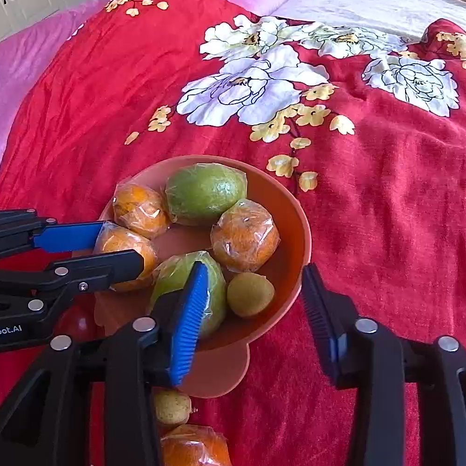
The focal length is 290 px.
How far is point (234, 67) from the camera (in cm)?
33.2
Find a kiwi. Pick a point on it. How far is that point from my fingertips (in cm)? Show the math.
Where the fingertips would meet: pixel (256, 279), depth ≈ 12.9 cm
Kiwi: pixel (250, 294), depth ≈ 13.9 cm
Forward = object depth - fingertip depth = 13.9 - 12.9 = 1.0 cm
Right of the fingertips ≈ -0.3 cm
Down from the fingertips ≈ 1.1 cm
Distance = √(forward² + right² + down²) = √(1.0² + (-0.3)² + 1.1²) = 1.5 cm
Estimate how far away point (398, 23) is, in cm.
40.9
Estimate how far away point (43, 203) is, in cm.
25.0
